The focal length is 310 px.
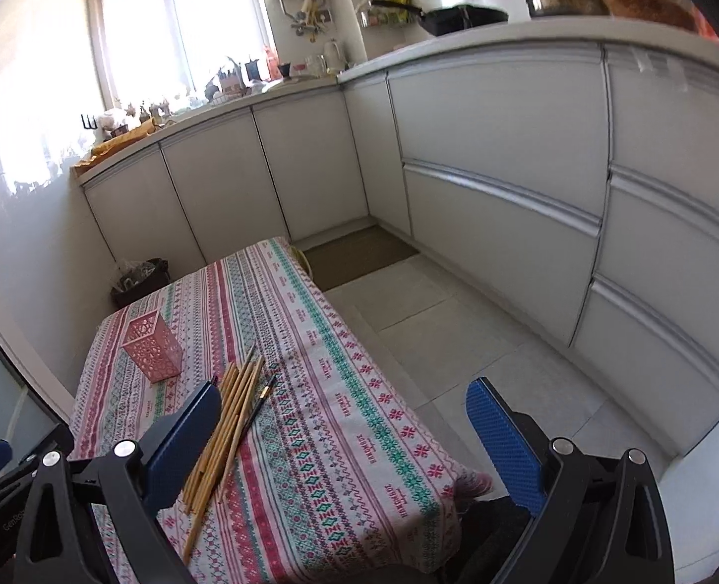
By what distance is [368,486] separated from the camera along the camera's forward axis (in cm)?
26.4

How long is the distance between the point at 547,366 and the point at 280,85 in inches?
57.63

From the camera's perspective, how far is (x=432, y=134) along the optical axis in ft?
2.572

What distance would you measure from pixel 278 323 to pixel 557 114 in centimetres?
64.5

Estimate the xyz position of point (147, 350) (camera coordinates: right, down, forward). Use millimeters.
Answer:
(-349, 96, 412)

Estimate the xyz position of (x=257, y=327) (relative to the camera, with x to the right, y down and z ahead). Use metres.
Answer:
(-0.183, 0.063, 0.527)

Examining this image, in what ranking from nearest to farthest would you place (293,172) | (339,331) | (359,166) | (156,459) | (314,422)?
(156,459) < (314,422) < (339,331) < (293,172) < (359,166)

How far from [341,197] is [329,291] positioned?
495 millimetres

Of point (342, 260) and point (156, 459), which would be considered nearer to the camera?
point (156, 459)

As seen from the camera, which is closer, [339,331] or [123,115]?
[339,331]

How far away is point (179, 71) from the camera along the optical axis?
3.999 ft

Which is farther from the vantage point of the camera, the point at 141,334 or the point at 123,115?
the point at 123,115

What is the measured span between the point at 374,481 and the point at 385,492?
18mm

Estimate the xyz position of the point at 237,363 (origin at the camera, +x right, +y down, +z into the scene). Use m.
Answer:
(-0.197, 0.115, 0.458)

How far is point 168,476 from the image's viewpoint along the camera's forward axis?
0.207 feet

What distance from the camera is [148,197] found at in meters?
0.990

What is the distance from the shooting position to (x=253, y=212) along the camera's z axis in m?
1.232

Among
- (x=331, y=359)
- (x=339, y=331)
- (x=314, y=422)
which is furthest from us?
(x=339, y=331)

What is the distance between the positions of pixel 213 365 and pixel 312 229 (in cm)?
102.1

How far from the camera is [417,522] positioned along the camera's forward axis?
0.231 meters

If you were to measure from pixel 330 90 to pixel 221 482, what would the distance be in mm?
1366

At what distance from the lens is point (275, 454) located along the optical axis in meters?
0.312

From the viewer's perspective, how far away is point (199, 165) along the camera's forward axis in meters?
1.036
